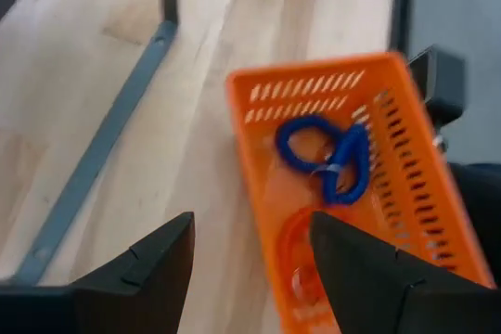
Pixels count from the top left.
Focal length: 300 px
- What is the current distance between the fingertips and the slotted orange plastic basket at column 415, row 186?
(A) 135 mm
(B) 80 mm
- A
